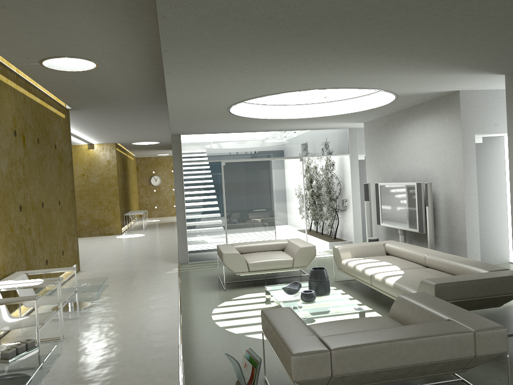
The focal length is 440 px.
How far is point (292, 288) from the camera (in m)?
5.471
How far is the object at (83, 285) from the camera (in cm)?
618.6
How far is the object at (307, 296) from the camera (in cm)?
517.2
